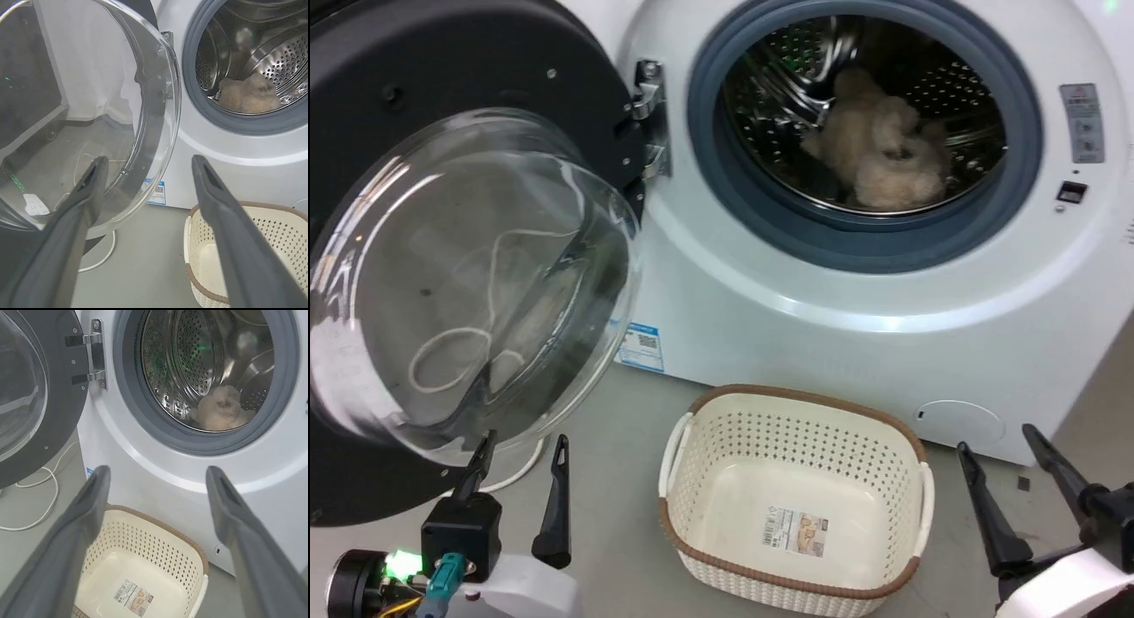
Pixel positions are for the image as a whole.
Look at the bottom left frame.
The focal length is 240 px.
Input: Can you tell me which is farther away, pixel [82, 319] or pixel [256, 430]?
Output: Pixel [82, 319]
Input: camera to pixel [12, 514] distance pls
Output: 76.0 cm
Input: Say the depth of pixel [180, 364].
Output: 78.8 cm
